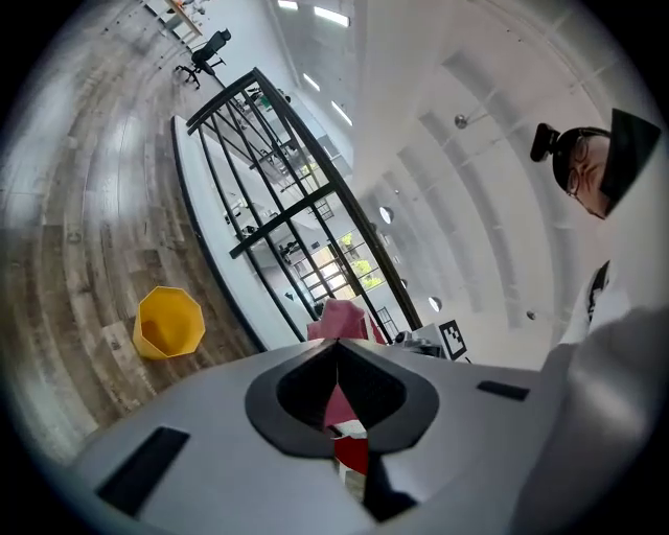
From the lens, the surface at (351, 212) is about eighty-nine centimetres away.
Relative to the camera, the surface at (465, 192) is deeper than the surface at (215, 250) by one hundred sixty-nine centimetres.
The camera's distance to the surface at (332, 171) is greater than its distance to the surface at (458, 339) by sixty-eight centimetres.
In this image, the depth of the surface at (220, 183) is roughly ninety-seven centimetres.
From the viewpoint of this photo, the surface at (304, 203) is ninety-one centimetres away.
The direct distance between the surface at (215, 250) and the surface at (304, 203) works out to sixty-seven centimetres.
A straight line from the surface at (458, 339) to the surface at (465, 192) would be three hundred eighty-six centimetres long.
